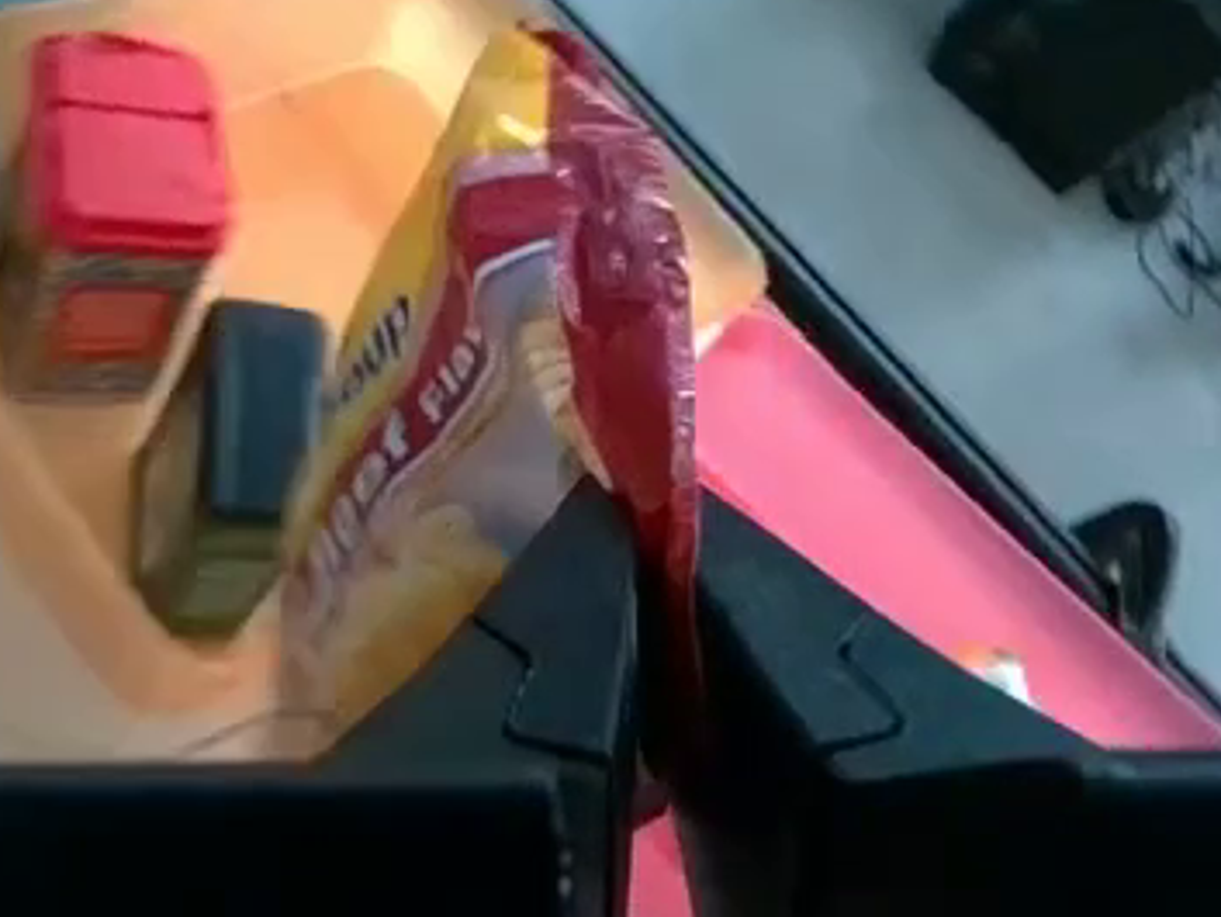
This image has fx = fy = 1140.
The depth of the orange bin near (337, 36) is 43.1cm.
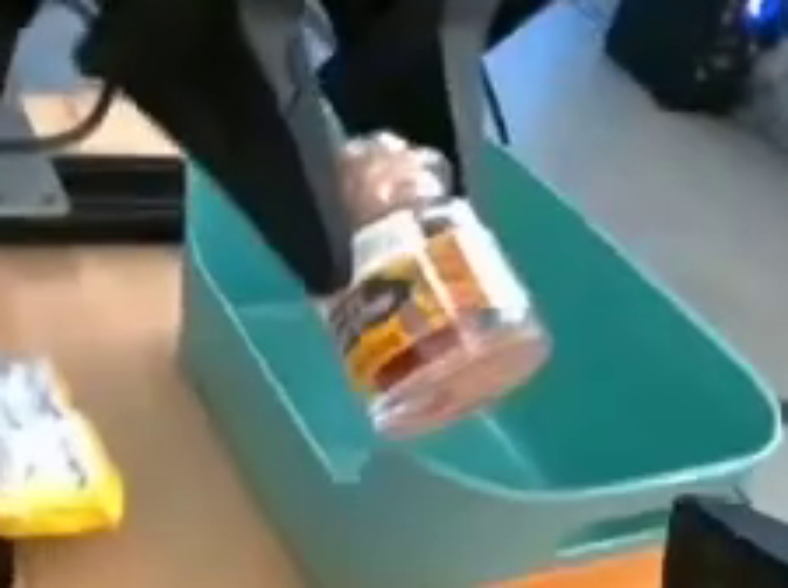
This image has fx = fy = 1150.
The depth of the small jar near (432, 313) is 23.6cm.
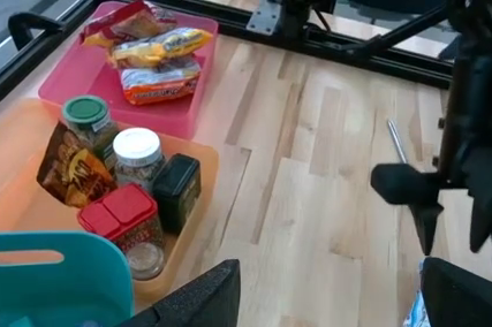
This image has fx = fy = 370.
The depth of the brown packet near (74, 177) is 37.8cm.
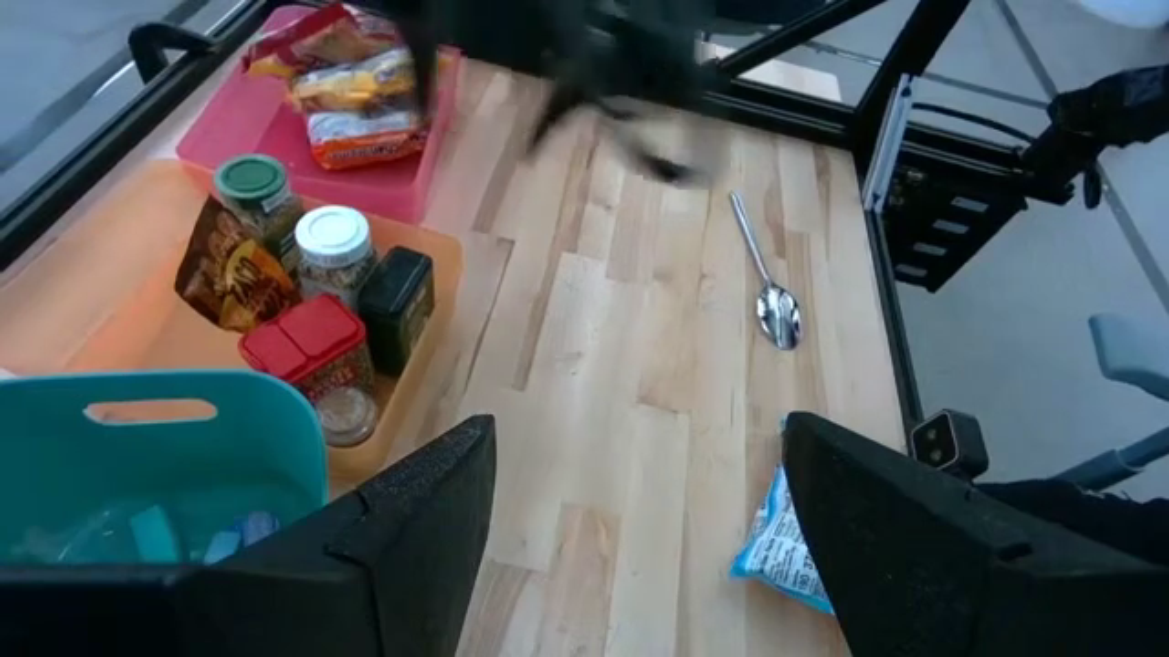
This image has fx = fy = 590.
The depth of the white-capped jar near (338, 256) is 37.5cm.
